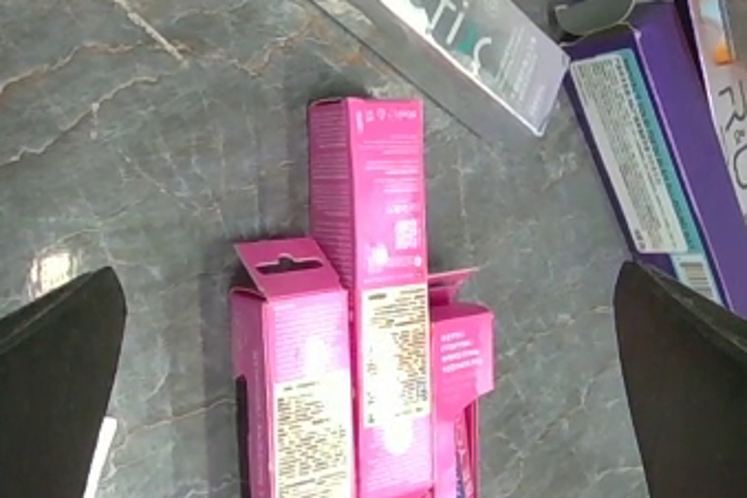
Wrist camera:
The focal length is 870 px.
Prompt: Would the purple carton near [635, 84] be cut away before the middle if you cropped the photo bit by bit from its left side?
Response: no

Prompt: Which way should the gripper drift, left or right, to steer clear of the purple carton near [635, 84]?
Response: left

